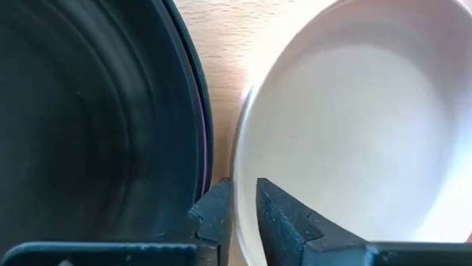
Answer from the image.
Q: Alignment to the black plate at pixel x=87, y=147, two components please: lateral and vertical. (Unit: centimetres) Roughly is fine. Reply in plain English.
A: Aligning the claw with the black plate at pixel x=87, y=147 in the gripper's frame takes 7 cm to the left and 1 cm up.
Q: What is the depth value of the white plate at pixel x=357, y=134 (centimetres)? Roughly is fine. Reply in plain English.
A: In camera coordinates, the white plate at pixel x=357, y=134 has a depth of 15 cm.
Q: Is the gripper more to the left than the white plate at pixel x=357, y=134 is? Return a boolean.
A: true
